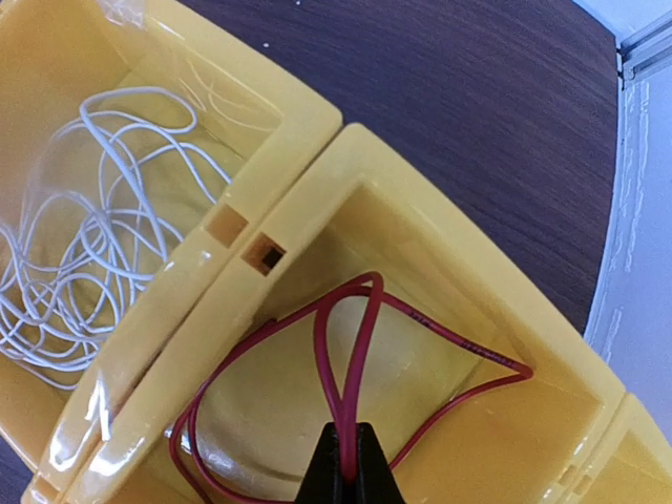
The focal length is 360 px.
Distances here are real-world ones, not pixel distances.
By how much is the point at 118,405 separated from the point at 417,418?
13.1 cm

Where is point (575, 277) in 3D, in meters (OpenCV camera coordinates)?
(0.132, 0.016, 0.171)

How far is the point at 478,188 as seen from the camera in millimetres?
163

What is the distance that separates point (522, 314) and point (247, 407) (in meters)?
0.117

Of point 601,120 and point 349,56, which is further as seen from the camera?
point 601,120

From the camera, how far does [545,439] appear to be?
0.305 ft

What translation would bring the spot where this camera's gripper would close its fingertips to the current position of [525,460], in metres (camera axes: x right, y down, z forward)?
(0.060, 0.016, 0.002)

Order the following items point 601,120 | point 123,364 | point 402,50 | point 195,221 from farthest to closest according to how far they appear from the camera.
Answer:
point 601,120
point 402,50
point 195,221
point 123,364

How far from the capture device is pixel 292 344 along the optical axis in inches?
5.69

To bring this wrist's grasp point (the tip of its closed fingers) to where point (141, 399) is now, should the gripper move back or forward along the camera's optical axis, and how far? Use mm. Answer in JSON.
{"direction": "back", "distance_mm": 30}

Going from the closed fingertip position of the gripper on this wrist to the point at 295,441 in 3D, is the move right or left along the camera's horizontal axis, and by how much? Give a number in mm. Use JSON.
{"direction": "left", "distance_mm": 22}

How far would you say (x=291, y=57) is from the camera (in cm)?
15.3

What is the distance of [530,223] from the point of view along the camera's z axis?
0.548ft

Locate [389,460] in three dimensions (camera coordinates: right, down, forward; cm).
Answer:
(2.3, 10.1, 14.9)

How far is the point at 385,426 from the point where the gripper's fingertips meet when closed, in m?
0.066

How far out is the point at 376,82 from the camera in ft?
0.519

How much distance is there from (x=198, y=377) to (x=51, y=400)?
0.407 feet

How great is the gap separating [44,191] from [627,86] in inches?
16.34

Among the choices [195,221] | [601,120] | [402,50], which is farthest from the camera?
[601,120]

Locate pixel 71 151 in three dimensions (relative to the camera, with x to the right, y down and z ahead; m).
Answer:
(-0.120, -0.044, 0.124)

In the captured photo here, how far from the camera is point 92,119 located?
0.128 m

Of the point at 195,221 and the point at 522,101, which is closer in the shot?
the point at 195,221

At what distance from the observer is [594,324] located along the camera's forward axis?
227mm

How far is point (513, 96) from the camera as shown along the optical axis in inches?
6.71

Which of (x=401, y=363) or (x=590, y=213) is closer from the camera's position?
(x=401, y=363)

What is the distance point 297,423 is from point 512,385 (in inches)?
3.63

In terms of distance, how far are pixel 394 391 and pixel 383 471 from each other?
87mm
